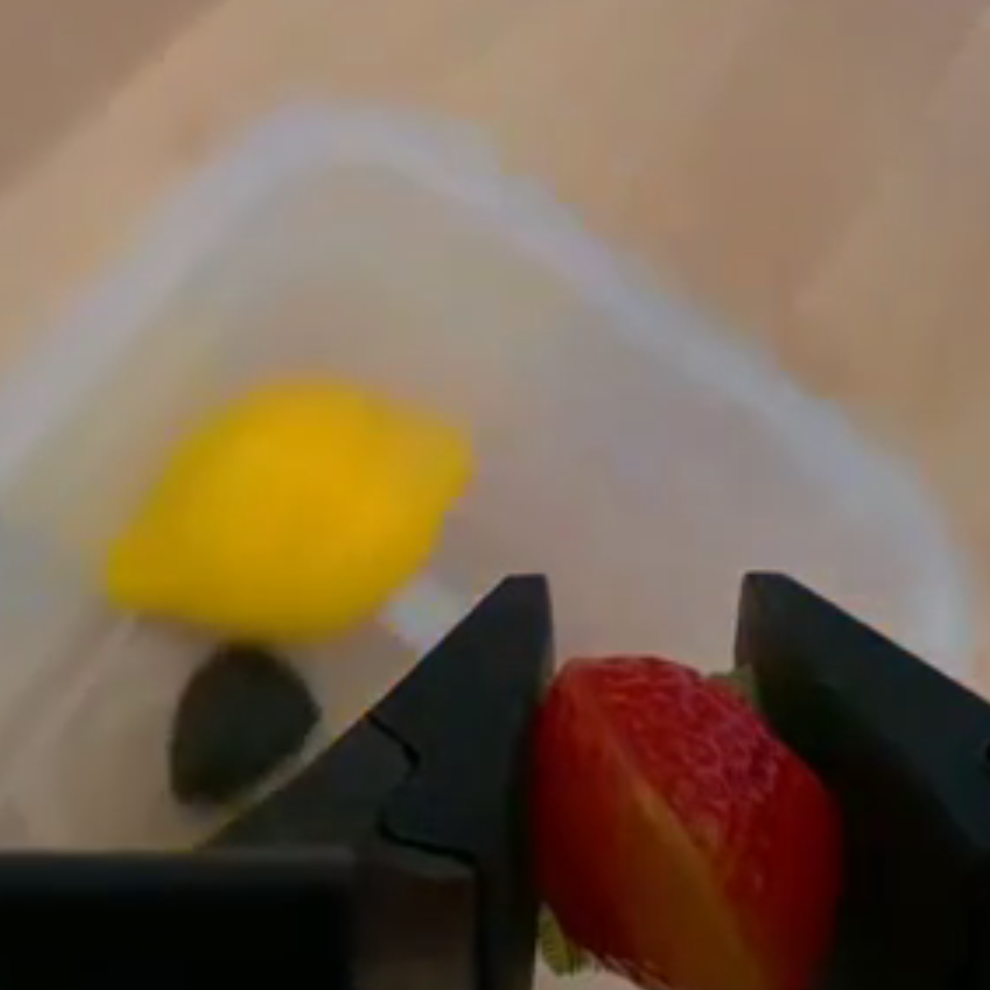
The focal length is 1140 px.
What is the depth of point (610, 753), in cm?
7.4
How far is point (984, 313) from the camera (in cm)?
29.5
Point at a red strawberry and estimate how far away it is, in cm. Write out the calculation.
Location: (683, 813)
Edge pixels: (536, 841), (841, 841)
Size in the image = 841 − 536 = 305 px
Actual size ≈ 2.0 cm
Depth = focal length × actual size / size in the image = 1140 × 2.0 / 305 = 7.5 cm
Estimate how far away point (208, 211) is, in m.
0.23
